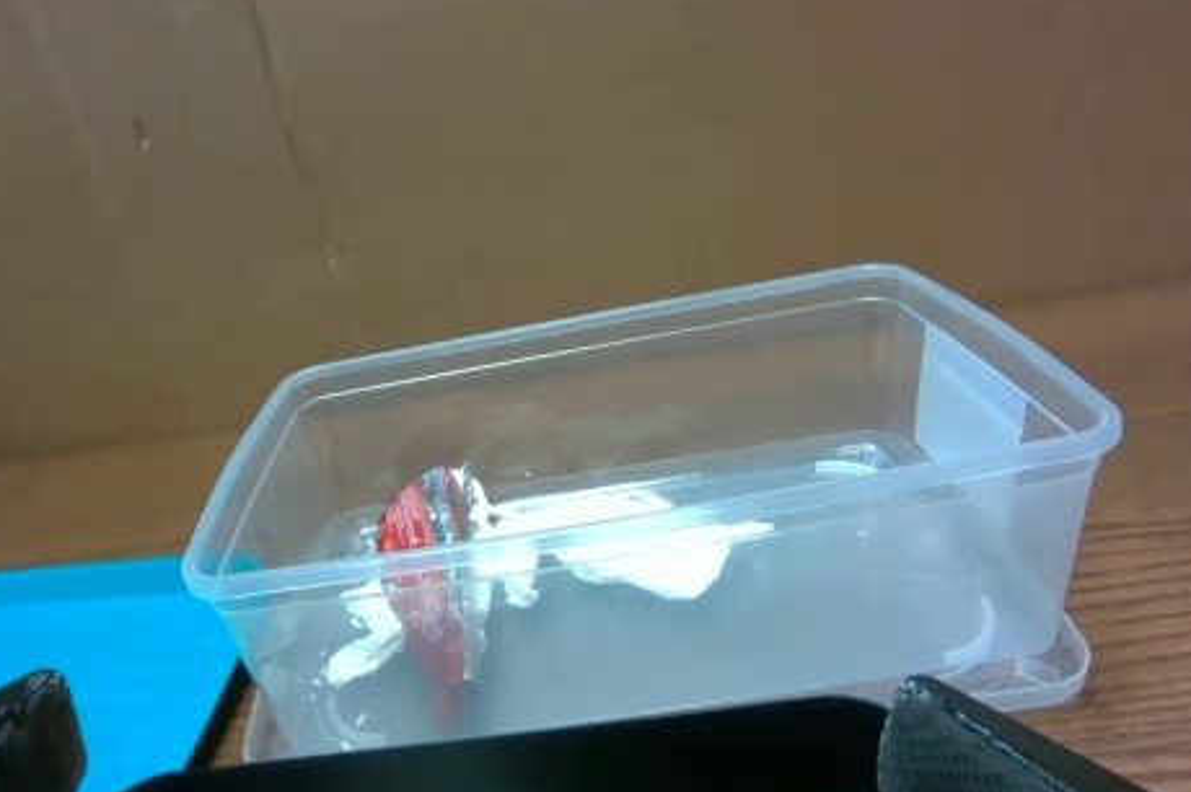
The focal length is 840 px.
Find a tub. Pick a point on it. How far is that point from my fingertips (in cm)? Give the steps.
Where the fingertips would meet: at (475, 719), depth ≈ 9.5 cm
Tub: at (954, 518), depth ≈ 26.3 cm
Forward = object depth - fingertip depth = 26.3 - 9.5 = 16.8 cm
Right of the fingertips ≈ 15.0 cm
Down from the fingertips ≈ -0.1 cm
Straight-line distance = √(forward² + right² + down²) = √(16.8² + 15.0² + (-0.1)²) = 22.5 cm
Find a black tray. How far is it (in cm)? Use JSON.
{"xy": [537, 775], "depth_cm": 27.9}
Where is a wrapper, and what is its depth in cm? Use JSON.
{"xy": [436, 578], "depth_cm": 27.2}
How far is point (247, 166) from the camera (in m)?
0.575
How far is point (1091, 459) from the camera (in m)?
0.254
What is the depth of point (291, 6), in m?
0.526
